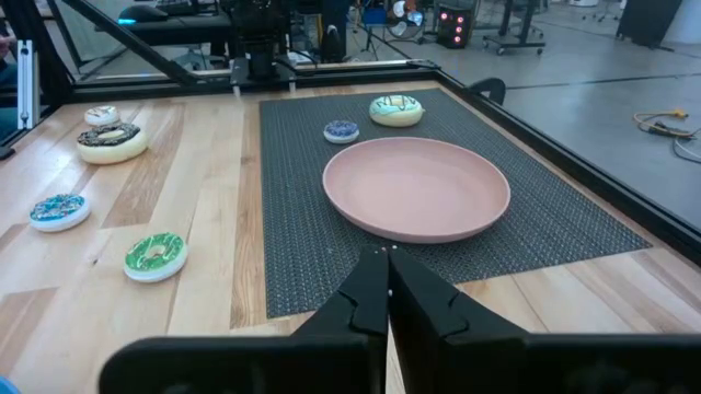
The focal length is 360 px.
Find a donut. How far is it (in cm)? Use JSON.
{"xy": [113, 142], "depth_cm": 45.3}
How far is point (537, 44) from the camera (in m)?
3.712
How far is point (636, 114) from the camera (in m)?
2.524
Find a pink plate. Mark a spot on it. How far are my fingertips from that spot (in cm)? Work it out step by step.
Where the fingertips would meet: at (386, 259), depth: about 10.9 cm
Pink plate: at (414, 187), depth: about 40.5 cm
Forward = object depth - fingertip depth = 40.5 - 10.9 = 29.6 cm
Right of the fingertips: about 6.1 cm
Down from the fingertips: about -3.2 cm
Total distance = sqrt(forward^2 + right^2 + down^2) = sqrt(29.6^2 + 6.1^2 + (-3.2)^2) = 30.4 cm
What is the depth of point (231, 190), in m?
0.408
